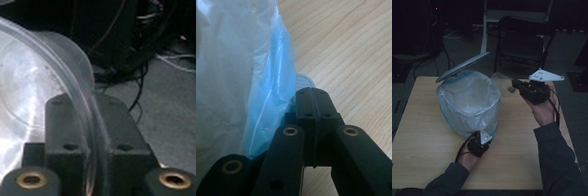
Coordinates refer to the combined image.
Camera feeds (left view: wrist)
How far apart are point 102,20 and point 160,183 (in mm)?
1621

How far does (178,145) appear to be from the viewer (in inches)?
61.01

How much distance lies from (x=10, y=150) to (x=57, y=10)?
62.39 inches

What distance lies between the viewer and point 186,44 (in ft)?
7.578

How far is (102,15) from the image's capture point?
5.377 ft

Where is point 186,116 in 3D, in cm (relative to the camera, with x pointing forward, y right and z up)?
(171.3, 39.5, -8.9)

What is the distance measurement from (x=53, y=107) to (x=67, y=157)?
0.088ft

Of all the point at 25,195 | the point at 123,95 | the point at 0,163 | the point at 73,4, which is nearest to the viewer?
the point at 25,195

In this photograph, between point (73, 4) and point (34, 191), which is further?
point (73, 4)

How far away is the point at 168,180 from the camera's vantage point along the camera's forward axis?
0.074 meters

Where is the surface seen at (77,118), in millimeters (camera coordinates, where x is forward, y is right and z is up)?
(95, -6, -5)

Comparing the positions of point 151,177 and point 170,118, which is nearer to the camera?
point 151,177

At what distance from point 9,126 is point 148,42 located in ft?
6.189

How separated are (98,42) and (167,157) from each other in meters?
0.600

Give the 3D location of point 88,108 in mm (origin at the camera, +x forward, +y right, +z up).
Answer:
(102, -3, -3)

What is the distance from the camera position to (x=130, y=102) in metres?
1.755

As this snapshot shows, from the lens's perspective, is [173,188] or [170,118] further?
[170,118]

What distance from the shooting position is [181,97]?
184.4 centimetres

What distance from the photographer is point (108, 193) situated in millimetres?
80

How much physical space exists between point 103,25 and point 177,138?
590 mm

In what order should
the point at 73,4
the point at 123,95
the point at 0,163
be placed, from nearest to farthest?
the point at 0,163, the point at 73,4, the point at 123,95

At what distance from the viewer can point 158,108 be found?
174.3cm

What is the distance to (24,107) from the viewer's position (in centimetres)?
16.0
